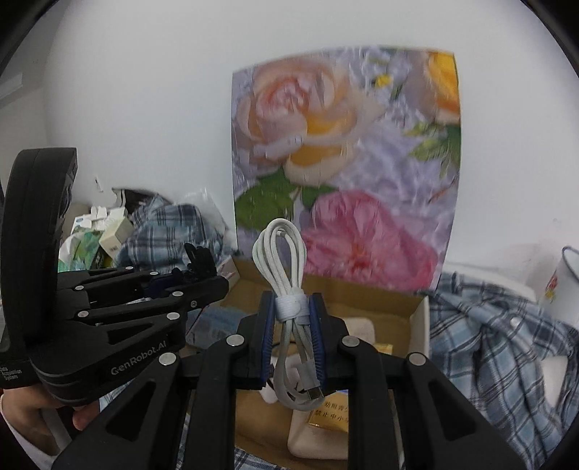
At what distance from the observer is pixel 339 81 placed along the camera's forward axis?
0.194m

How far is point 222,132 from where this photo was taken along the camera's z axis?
31.4 centimetres

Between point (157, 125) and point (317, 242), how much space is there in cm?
41.2

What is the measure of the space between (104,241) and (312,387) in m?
0.426

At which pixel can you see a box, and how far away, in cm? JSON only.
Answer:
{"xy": [362, 293], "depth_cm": 21.6}

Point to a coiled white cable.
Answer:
(286,260)

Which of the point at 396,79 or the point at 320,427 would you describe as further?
the point at 396,79

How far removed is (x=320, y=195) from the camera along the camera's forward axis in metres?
0.252

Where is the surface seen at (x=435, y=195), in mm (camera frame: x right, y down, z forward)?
(150, -47, 190)

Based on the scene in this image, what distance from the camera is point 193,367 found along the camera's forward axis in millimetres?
66

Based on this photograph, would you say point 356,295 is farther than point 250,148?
No

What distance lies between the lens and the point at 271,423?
0.140 metres

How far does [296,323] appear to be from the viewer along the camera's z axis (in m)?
0.112

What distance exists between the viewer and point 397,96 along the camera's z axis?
173 mm

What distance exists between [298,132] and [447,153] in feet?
0.549

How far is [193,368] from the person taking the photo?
6.6cm

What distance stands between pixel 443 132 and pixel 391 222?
11.6 centimetres

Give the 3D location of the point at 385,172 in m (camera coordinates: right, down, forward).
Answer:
(0.100, -0.071, 0.209)

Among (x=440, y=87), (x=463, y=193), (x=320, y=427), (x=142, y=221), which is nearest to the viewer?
(x=320, y=427)
